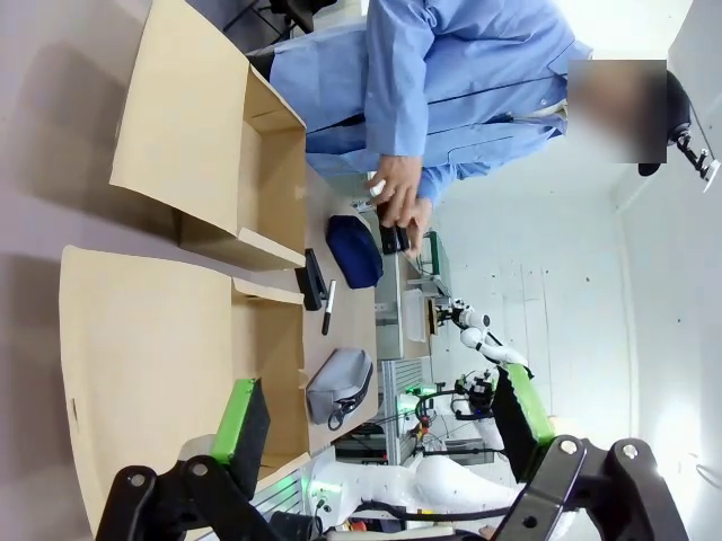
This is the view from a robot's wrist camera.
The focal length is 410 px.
The estimated depth of point (x=257, y=37) from the camera is 7ft.
Measured from the camera, point (x=627, y=45) is 7ft away.
Along the camera's viewing axis, point (x=683, y=165) is 8ft out.
From point (x=627, y=45) to point (x=257, y=37) it is 8ft.
From where the picture was taken, point (x=677, y=441) is about 8ft away.
